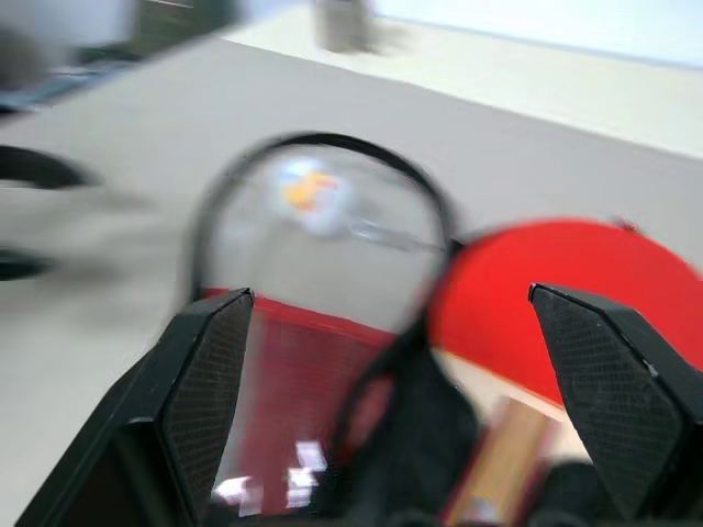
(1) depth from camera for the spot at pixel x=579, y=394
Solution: 8cm
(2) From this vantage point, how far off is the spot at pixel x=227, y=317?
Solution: 9cm
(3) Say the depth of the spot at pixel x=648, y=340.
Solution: 7cm
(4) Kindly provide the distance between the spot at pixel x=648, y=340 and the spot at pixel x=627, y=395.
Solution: 1cm
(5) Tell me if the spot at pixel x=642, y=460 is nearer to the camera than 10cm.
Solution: yes
